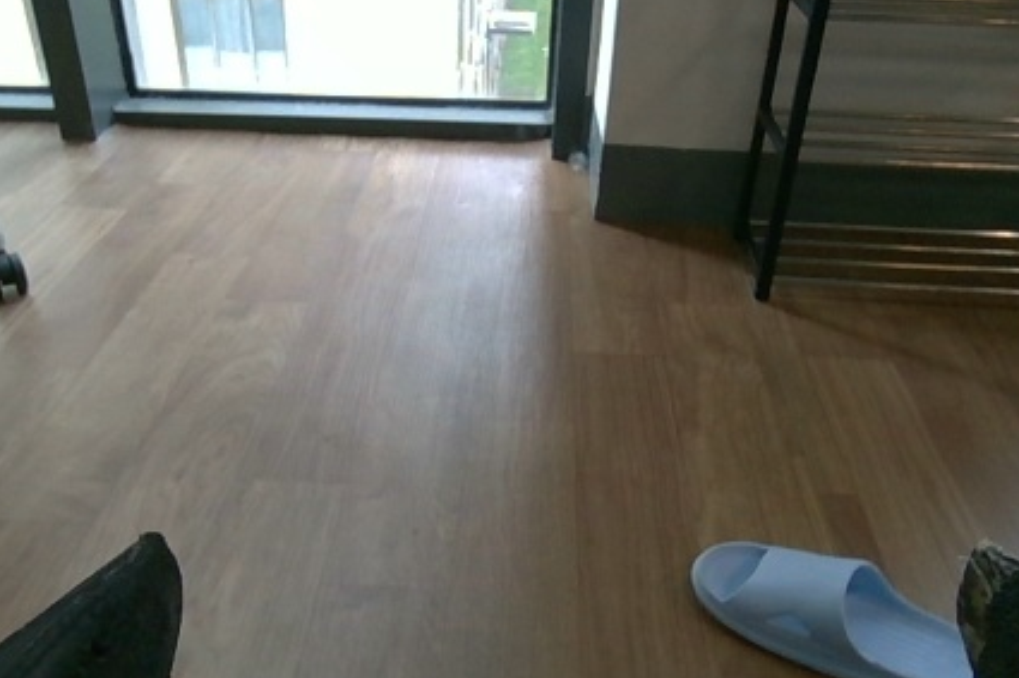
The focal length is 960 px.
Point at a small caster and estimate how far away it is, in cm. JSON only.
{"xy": [3, 269], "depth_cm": 116.6}
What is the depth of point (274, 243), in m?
1.322
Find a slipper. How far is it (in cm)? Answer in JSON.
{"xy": [823, 612], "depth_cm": 70.2}
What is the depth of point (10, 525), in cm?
82.1
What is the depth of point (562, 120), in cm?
161.0
